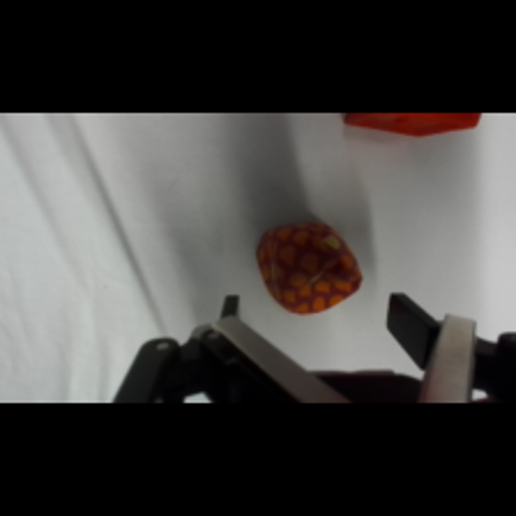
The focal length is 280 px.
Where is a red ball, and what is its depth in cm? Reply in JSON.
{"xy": [307, 268], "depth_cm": 17.6}
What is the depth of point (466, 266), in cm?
22.4
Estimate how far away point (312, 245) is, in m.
0.174
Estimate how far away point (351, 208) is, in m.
0.207
